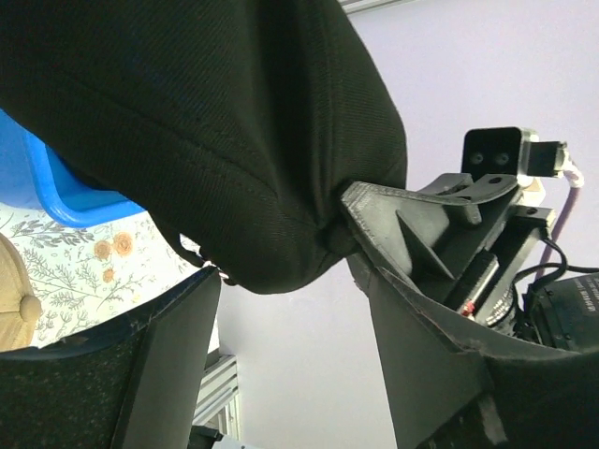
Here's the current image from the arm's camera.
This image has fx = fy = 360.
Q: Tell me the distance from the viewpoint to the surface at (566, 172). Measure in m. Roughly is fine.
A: 0.25 m
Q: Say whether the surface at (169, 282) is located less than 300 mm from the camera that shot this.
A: No
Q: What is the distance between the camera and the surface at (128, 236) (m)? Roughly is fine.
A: 0.58 m
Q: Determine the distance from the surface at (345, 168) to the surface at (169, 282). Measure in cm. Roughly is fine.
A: 59 cm
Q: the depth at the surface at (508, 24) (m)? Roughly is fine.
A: 0.64 m
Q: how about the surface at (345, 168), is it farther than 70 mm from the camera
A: Yes
